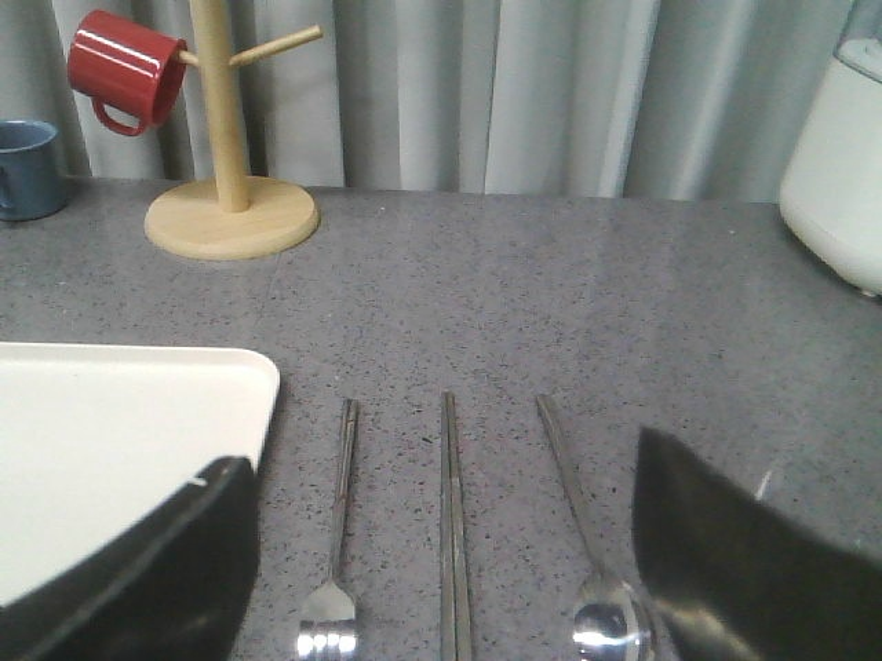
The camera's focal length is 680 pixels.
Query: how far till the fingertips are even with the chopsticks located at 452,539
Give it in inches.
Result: 7.3
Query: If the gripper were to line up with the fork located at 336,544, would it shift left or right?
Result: left
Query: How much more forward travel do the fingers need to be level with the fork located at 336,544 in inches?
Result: 7.0
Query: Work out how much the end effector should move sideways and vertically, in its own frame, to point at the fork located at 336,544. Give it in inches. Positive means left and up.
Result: 2.1, -6.1
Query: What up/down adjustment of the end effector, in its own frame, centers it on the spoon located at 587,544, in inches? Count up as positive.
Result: -6.4
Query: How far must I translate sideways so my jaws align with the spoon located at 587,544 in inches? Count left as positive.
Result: -2.9
